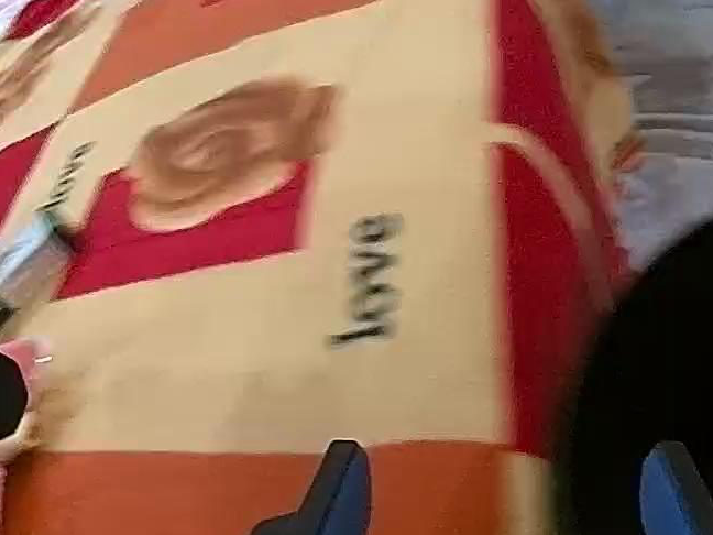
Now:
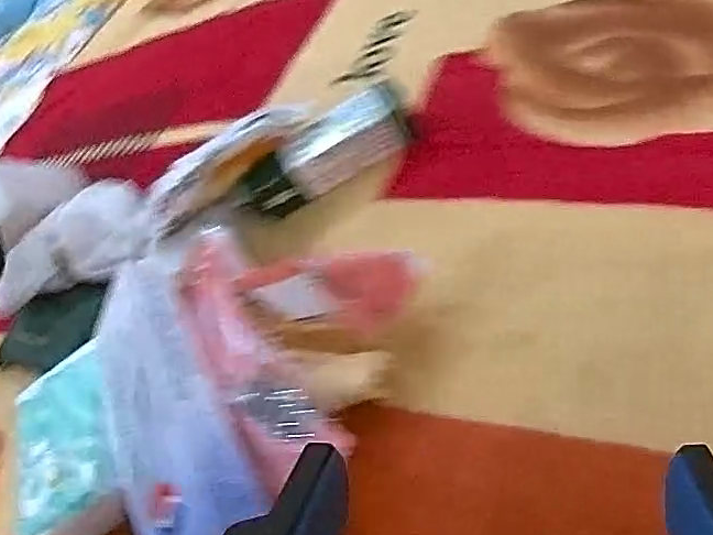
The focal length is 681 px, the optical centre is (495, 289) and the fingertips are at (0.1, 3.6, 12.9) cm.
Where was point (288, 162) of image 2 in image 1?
out of view
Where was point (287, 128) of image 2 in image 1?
out of view
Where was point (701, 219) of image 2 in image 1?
[238, 269]
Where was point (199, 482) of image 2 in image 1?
out of view
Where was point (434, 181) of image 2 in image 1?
[82, 281]
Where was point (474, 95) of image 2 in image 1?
[117, 205]
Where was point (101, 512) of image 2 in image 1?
out of view
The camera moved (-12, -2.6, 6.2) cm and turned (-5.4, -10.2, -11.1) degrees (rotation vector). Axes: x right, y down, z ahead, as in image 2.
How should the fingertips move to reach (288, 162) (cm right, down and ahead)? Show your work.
In image 1: out of view, so can't triangulate
Depth by eye: about 25.9 cm
Right of the camera: about -8.2 cm
Down from the camera: about -5.1 cm
From the fingertips = (right, down, depth) - fingertips = (-8.2, -5.1, 25.9) - (0.1, 3.6, 12.9) = (-8.3, -8.7, 13.0) cm
Between the fingers? no
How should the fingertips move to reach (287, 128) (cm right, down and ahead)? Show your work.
In image 1: out of view, so can't triangulate
Depth by eye: about 26.1 cm
Right of the camera: about -8.4 cm
Down from the camera: about -6.5 cm
From the fingertips = (right, down, depth) - fingertips = (-8.4, -6.5, 26.1) - (0.1, 3.6, 12.9) = (-8.5, -10.1, 13.2) cm
Between the fingers? no
